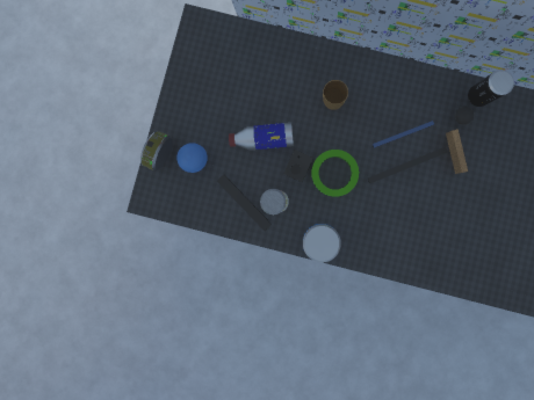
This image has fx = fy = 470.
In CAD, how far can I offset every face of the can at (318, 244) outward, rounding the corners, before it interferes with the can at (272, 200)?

approx. 6.9 cm

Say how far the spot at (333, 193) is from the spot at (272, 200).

approx. 17.2 cm

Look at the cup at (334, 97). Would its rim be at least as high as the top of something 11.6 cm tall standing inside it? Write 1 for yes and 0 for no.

0

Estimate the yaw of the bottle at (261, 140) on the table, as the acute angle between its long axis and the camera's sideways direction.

approx. 5°

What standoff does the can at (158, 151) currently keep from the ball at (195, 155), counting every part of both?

approx. 2.6 cm

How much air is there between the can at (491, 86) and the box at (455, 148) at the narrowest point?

approx. 8.1 cm

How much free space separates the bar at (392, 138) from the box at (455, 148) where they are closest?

approx. 3.4 cm

